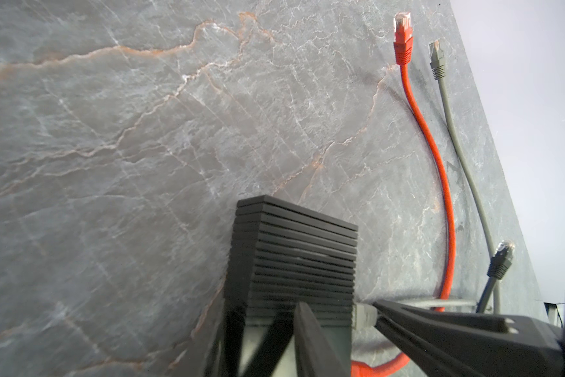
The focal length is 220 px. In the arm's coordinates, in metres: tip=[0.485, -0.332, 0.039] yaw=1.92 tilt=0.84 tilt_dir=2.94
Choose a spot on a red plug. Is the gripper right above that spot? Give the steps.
Red plug: pixel (403, 42)
Going straight down, the gripper lands at: (254, 320)
Gap right in the image ~ 0.156 m
Gap up in the image ~ 0.202 m
Image right, in the arm's axes = (cos(yaw), sin(yaw)) = (cos(1.92), sin(1.92)) = (-0.342, 0.940)
Image up, in the arm's axes = (-sin(yaw), cos(yaw)) = (-0.940, -0.342)
Move = gap right * image right + gap up * image up = 0.156 * (-0.342, 0.940) + 0.202 * (-0.940, -0.342) = (-0.243, 0.078) m
New position = tip + move = (0.485, -0.332) + (-0.243, 0.078) = (0.242, -0.254) m
Length of the move = sqrt((-0.243)**2 + 0.078**2) = 0.255 m
Lined up (within 0.02 m)? 0.255 >= 0.02, so no
